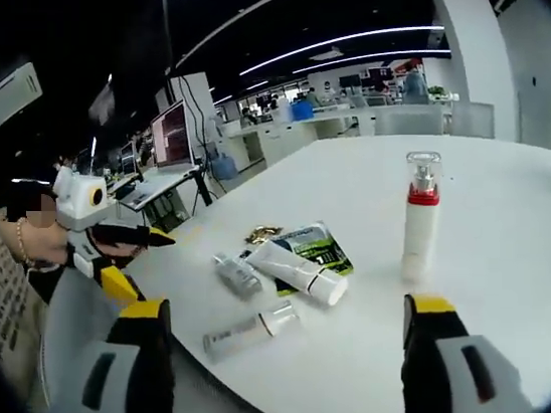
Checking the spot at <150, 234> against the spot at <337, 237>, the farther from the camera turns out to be the spot at <337, 237>.
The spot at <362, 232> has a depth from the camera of 0.359 m.
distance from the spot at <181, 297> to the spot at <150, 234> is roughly 0.129 m
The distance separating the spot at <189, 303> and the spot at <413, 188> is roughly 0.367 m.
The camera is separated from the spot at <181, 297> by 0.328 m.
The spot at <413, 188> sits 0.189 m from the camera.
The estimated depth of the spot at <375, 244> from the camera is 0.319 m.
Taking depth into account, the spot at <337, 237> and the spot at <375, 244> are 0.074 m apart.
